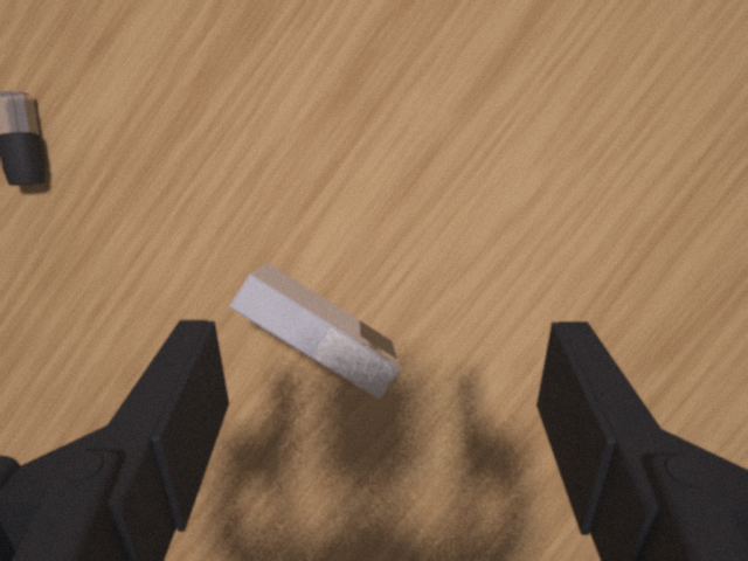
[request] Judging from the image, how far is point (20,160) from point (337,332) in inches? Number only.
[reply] 5.3
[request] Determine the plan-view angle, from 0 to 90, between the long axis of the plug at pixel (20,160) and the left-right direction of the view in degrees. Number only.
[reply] 85
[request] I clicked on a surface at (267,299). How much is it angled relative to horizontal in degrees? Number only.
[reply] 0
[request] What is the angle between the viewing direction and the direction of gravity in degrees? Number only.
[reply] 7
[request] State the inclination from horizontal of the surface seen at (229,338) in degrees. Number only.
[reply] 0
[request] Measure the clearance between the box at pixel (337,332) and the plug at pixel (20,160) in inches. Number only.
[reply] 3.5
